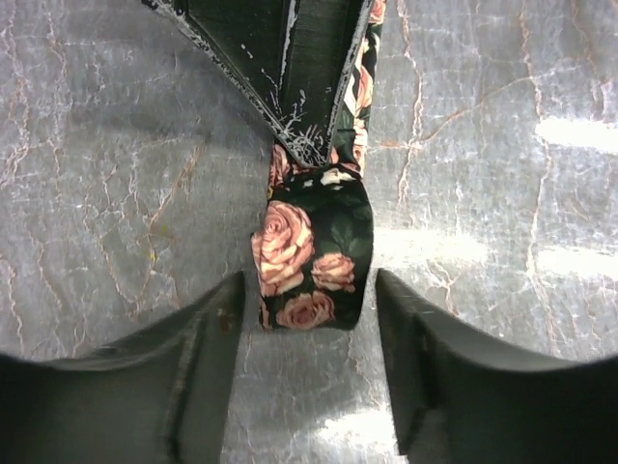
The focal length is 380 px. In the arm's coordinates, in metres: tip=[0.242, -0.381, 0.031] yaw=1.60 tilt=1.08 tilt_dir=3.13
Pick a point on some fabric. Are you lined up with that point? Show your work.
Fabric: at (312, 246)
Where the gripper would land if lowered straight down: (310, 280)
Error right in the image ≈ 0.000 m
Error up in the image ≈ 0.011 m
Image right, in the arm's axes = (cos(yaw), sin(yaw)) = (cos(1.60), sin(1.60)) = (-0.029, 1.000)
Image up, in the arm's axes = (-sin(yaw), cos(yaw)) = (-1.000, -0.029)
Move = error right × image right + error up × image up = 0.000 × (-0.029, 1.000) + 0.011 × (-1.000, -0.029) = (-0.011, 0.000) m
Target = tip + move = (0.242, -0.381) + (-0.011, 0.000) = (0.231, -0.381) m
Distance to move = √((-0.011)² + 0.000²) = 0.011 m
Lined up (within 0.02 m)? 0.011 < 0.02, so yes
